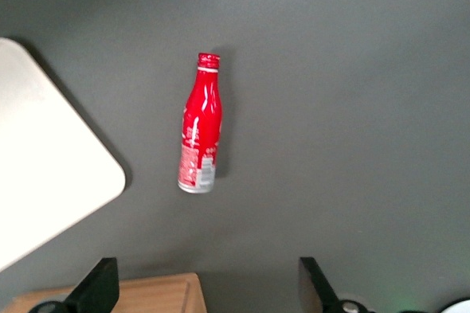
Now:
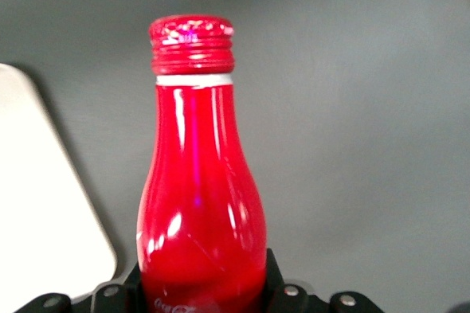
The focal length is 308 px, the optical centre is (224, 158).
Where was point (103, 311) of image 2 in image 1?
on the gripper
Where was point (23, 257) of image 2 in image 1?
[59, 185]
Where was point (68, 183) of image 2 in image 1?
[76, 122]
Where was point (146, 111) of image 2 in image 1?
[120, 52]
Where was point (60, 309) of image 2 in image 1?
on the gripper
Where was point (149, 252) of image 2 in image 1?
moved
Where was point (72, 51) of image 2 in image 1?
[50, 16]
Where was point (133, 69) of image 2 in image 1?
[101, 20]
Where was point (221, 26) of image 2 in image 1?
moved
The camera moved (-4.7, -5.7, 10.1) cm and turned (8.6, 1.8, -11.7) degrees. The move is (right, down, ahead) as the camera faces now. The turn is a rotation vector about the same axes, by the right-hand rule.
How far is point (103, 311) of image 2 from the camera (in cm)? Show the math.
In image 1: it moves with the camera, so can't triangulate
Depth by eye: about 9.5 cm
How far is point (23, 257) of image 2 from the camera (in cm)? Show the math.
In image 1: (59, 185)
Lens distortion: small
Without the rotation = (59, 185) rotated by (-8.6, -1.8, 11.7) degrees = (37, 196)
Parallax in y = 196 - 257 = -61 px
Pixels from centre = 196 - 158 = 38 px
Depth = (focal length * move down - pixels from centre * move ahead) / parallax = (308 * (-5.7) - 38 * 10.1) / (-61) = (-1755.6 - 383.8) / (-61) = -2139.4 / (-61) = 35.1 cm
